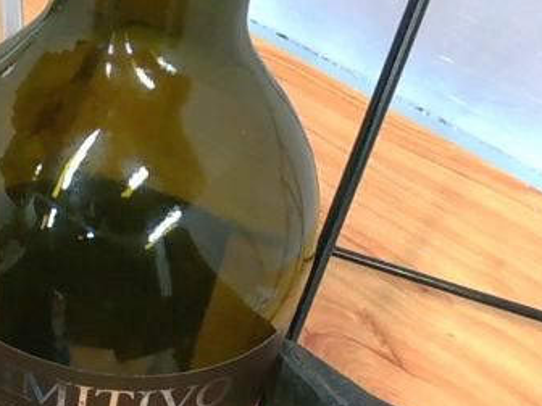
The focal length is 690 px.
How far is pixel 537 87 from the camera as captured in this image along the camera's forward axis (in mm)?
408

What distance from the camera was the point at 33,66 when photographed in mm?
101

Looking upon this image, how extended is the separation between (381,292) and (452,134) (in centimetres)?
13.2

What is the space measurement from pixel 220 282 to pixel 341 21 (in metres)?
0.363

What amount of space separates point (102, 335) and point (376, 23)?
14.32 inches

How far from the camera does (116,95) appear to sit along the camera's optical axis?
97 mm

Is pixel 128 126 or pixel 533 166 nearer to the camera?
pixel 128 126

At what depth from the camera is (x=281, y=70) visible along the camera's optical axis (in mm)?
428

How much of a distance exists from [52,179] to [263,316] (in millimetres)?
41

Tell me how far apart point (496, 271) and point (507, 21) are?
0.128 meters

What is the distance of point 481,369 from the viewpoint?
0.337 meters

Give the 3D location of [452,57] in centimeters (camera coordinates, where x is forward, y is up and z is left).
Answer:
(42.1, 8.0, -9.7)

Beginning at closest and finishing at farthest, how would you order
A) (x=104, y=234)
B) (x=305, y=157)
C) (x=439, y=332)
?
(x=104, y=234)
(x=305, y=157)
(x=439, y=332)

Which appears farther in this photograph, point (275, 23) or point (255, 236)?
point (275, 23)

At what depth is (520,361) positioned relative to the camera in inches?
13.53

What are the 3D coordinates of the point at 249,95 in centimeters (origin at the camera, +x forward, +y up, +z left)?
(10.7, 1.6, 0.4)

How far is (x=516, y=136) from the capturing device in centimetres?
43.3

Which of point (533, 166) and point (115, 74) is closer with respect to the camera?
point (115, 74)

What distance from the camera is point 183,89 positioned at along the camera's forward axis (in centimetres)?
10.0

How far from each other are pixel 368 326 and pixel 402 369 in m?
0.025

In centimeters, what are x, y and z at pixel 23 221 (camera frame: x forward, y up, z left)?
(9.6, -0.3, 3.6)

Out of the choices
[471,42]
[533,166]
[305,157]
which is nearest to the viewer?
[305,157]

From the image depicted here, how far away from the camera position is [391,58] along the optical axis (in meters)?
0.197
